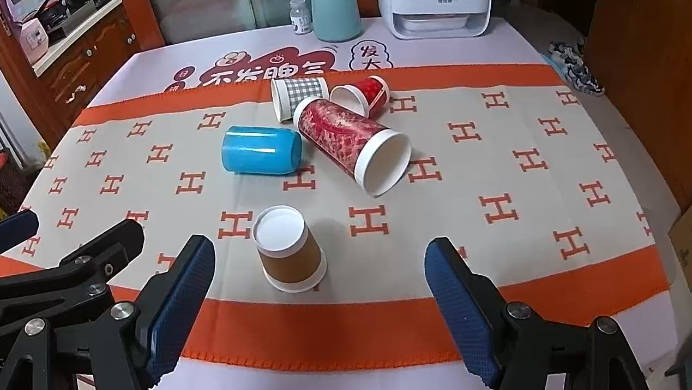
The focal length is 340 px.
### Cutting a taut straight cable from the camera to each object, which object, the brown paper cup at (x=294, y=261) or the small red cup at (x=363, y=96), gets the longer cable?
The small red cup.

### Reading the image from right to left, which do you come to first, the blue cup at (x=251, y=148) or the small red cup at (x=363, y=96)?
The small red cup.

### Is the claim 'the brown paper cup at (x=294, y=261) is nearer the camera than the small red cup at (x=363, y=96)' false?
No.

